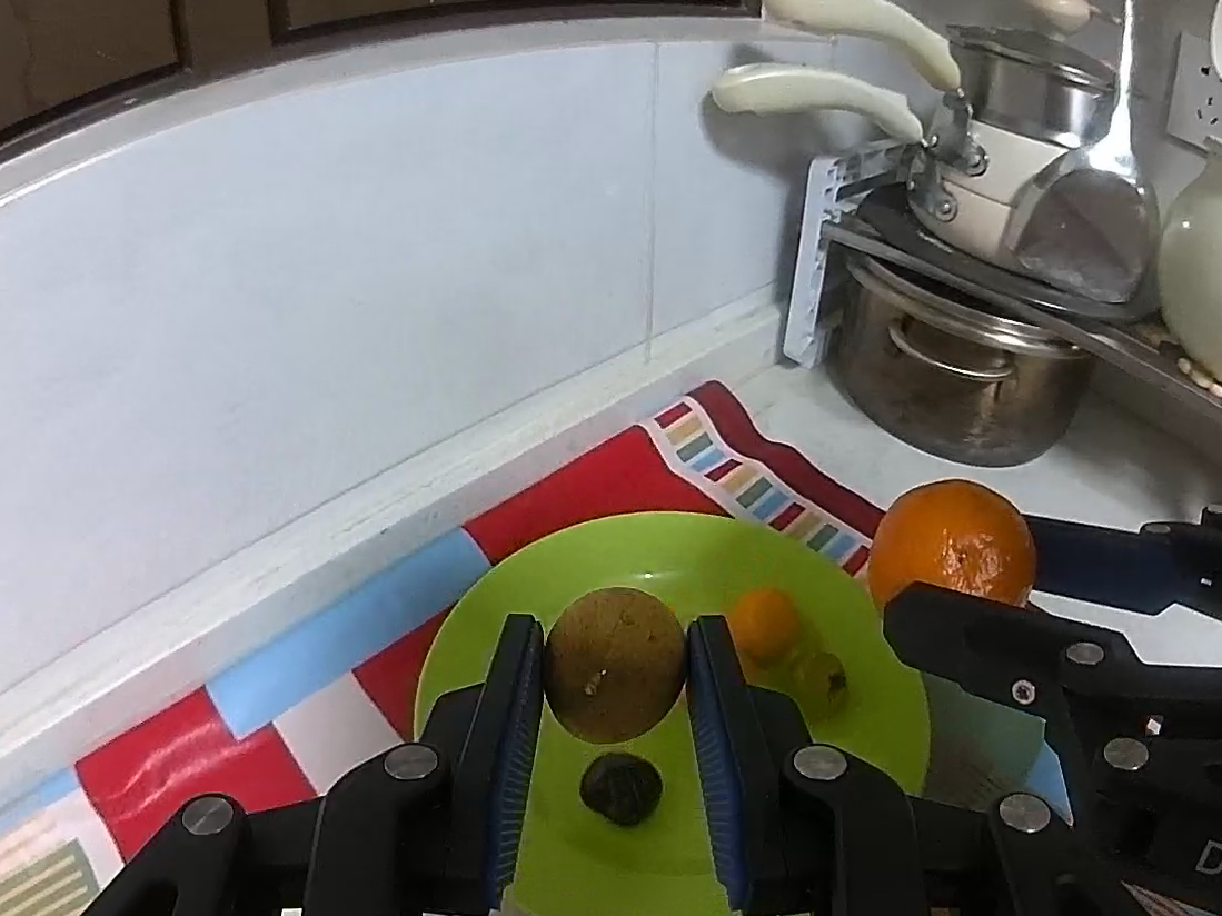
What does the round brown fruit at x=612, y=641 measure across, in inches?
In reality, the round brown fruit at x=612, y=641 is 0.9in wide.
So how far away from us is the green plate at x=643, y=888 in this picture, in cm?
The camera is separated from the green plate at x=643, y=888 by 21.8cm.
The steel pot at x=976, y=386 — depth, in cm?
Relative to the camera, the steel pot at x=976, y=386 sits at a depth of 38.5cm.
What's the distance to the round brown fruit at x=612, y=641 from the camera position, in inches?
Relative to the camera, the round brown fruit at x=612, y=641 sits at a depth of 4.4in.
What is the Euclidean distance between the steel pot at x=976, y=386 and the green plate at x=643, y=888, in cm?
The steel pot at x=976, y=386 and the green plate at x=643, y=888 are 34.2cm apart.
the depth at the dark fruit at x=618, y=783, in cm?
Seen from the camera, the dark fruit at x=618, y=783 lies at a depth of 23.6cm.
